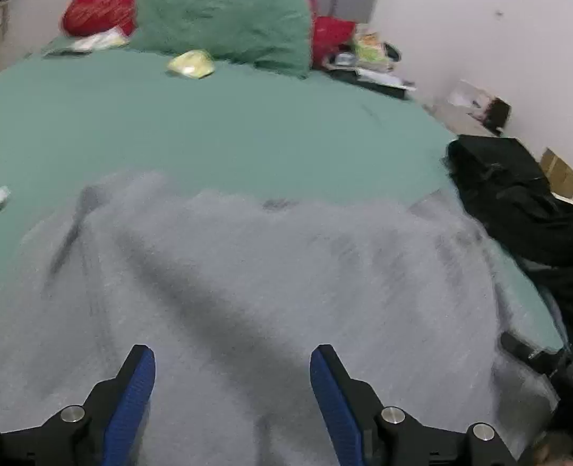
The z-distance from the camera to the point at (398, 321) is 0.206 meters.
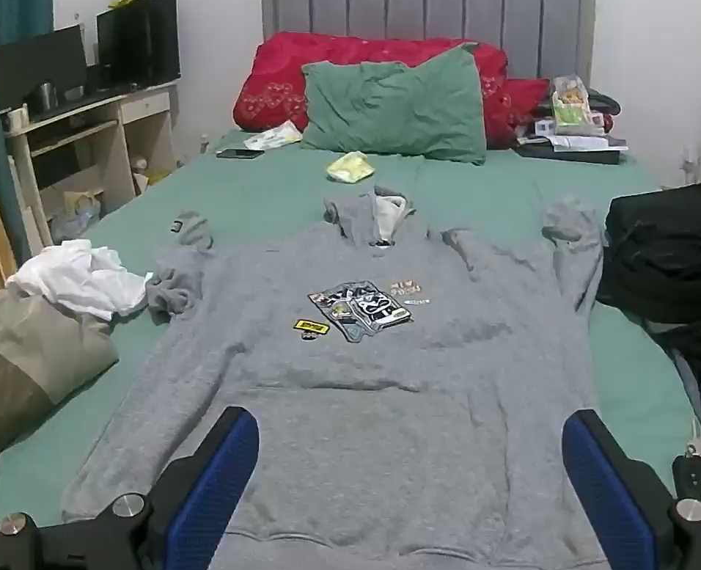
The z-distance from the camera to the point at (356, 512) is 0.340 meters.
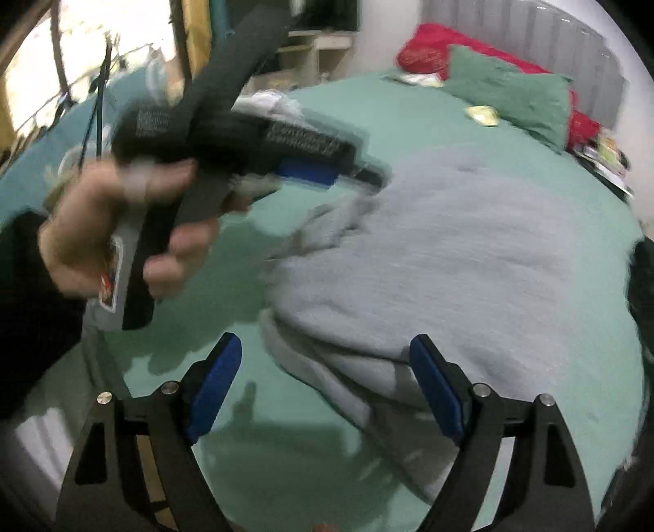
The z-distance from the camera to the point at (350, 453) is 0.143 meters.
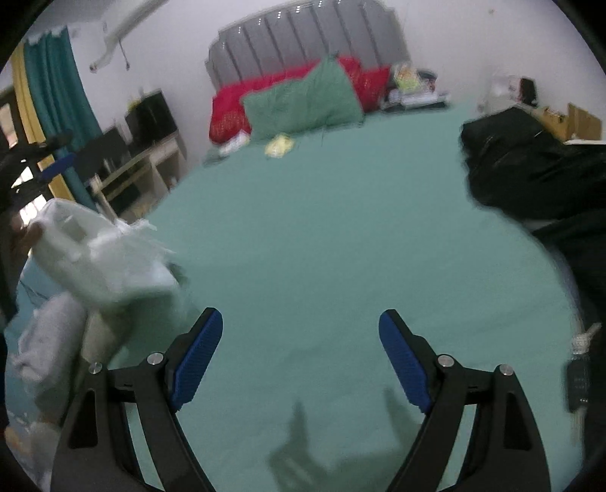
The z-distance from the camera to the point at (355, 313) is 0.241 meters.
